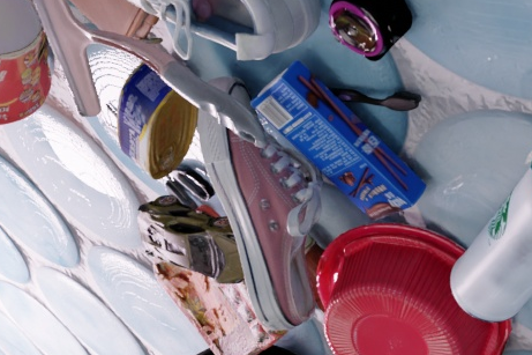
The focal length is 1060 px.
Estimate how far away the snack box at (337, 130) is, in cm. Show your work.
Endpoints: (270, 82), (412, 207)
Real size: about 16.5 cm
Apparent size = sqrt((412 - 270)^2 + (207 - 82)^2) = 189 px
Depth = focal length * real size / apparent size = 1060 * 16.5 / 189 = 92.5 cm
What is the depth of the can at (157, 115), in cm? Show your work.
Endpoints: (120, 93), (187, 153)
Real size: about 9.1 cm
Apparent size = sqrt((187 - 120)^2 + (153 - 93)^2) = 90 px
Depth = focal length * real size / apparent size = 1060 * 9.1 / 90 = 107.2 cm
